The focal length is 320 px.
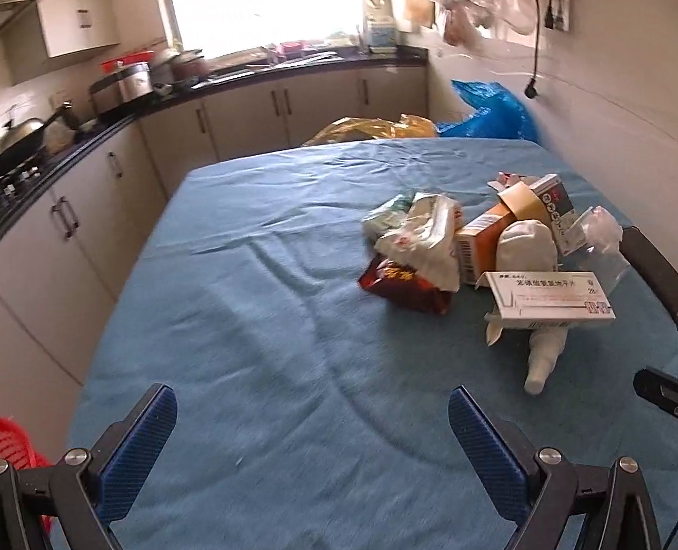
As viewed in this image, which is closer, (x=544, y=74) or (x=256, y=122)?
(x=544, y=74)

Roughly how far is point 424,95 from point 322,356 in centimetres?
154.9

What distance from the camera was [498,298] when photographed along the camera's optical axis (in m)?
0.199

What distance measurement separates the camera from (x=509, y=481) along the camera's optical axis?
62mm

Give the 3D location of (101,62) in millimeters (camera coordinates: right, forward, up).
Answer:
(-1488, 1327, 1434)

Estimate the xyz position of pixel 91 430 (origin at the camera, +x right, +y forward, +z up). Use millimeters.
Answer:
(-192, 176, -120)

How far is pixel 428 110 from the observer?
1.428 meters

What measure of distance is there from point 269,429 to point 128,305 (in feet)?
0.679

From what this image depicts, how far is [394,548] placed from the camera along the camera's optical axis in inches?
4.97

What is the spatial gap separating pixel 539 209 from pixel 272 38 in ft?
6.511

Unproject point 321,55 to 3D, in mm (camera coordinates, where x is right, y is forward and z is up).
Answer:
(-67, 1465, 1198)

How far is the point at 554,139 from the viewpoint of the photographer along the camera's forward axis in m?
0.626

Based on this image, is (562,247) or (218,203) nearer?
(562,247)

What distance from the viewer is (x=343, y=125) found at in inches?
36.90

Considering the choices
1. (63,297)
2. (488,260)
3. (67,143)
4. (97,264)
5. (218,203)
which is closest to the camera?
(488,260)

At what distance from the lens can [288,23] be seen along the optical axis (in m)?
1.507

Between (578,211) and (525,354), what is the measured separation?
0.288 meters

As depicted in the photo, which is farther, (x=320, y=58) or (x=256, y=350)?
(x=320, y=58)

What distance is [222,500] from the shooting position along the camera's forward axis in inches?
5.89

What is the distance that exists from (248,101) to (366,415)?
4.938ft

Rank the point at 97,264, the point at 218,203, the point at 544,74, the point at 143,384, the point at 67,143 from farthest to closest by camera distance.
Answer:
the point at 67,143 > the point at 97,264 > the point at 544,74 > the point at 218,203 > the point at 143,384

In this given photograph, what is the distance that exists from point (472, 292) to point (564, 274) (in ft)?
0.278

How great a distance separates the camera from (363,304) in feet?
0.866
